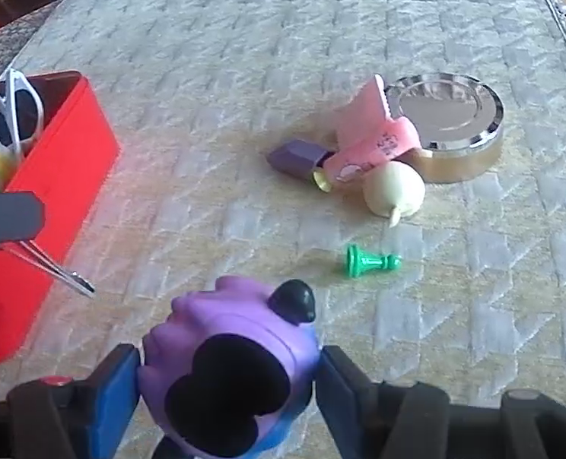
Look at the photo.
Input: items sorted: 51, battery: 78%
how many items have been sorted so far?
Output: 51 items have been sorted so far.
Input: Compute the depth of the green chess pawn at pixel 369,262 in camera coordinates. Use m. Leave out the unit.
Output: 0.267
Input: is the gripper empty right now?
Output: no, it's holding something.
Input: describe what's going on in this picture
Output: a gripper is holding a purple and black toy above a pale patterned cloth. a small green game piece lies on the cloth, with a round metal tin and a little cluster of pink, purple and cream items behind it. an open red box with things in it sits off to the left.
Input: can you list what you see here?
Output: i can see a purple and black toy, a green pawn, a round metal tin, a pink item, a dark purple piece, a round cream-coloured object, tweezer-like metal tips and a red box with things inside.
